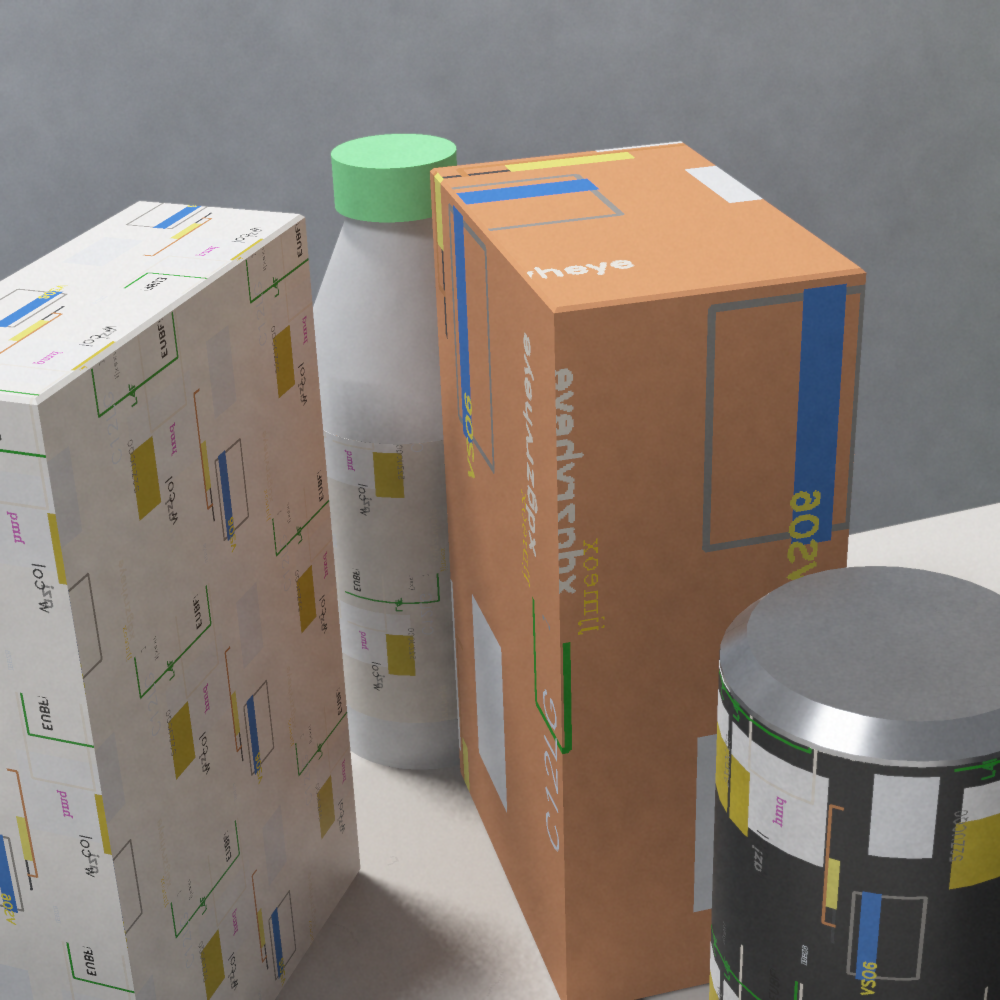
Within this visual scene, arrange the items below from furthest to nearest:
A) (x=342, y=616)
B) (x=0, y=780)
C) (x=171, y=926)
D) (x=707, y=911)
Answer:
(x=342, y=616)
(x=707, y=911)
(x=171, y=926)
(x=0, y=780)

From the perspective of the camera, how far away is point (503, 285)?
1.116ft

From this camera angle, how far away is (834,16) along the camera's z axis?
0.884 m

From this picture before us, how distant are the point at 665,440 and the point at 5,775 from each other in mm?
134

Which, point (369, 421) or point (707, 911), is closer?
point (707, 911)

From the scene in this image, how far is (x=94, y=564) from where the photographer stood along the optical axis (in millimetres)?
294

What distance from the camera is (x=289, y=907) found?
15.37 inches

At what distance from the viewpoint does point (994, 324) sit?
1.002 metres

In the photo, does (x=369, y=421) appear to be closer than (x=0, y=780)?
No

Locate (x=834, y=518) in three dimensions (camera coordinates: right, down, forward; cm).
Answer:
(6.6, 0.4, 34.4)

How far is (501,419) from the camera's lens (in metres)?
0.359

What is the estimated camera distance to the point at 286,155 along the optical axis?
0.815 meters

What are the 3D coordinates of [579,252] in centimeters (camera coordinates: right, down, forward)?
(1.5, -4.7, 33.5)

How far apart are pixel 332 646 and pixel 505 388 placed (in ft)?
0.265

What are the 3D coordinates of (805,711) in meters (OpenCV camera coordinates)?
(0.044, 0.030, 0.251)

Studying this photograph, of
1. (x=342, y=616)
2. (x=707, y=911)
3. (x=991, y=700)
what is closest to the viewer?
(x=991, y=700)

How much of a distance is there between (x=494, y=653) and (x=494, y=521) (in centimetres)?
3.7

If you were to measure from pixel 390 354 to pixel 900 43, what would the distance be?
0.578 metres

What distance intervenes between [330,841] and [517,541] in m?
0.096

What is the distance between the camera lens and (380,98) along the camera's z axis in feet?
2.688

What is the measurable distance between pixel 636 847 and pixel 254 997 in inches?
3.54

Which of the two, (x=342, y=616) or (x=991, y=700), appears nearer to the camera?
(x=991, y=700)

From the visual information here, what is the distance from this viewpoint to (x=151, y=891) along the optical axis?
1.075ft
